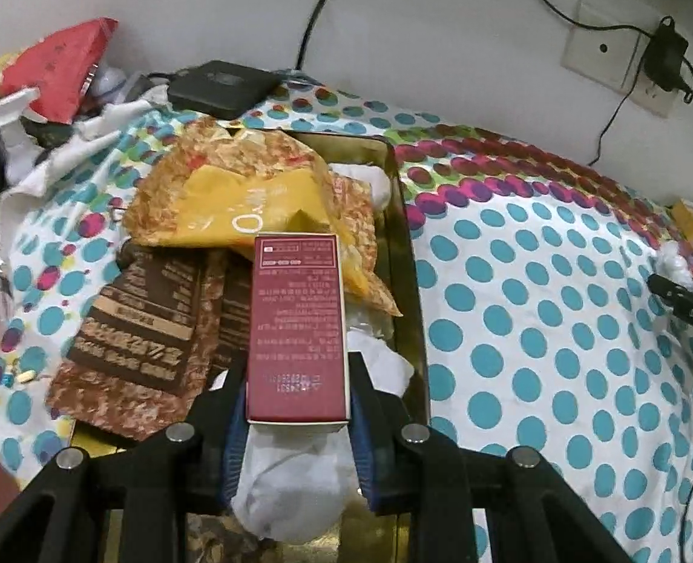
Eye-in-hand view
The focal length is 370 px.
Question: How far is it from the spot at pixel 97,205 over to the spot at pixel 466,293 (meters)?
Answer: approx 0.312 meters

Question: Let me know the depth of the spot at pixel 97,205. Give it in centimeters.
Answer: Its depth is about 26.7 centimeters.

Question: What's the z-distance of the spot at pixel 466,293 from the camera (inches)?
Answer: 10.3 inches.

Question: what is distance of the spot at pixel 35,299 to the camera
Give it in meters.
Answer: It's roughly 0.207 meters from the lens.

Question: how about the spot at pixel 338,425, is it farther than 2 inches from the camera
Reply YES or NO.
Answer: YES

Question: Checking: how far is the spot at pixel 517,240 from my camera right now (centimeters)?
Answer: 30.1 centimeters or so.

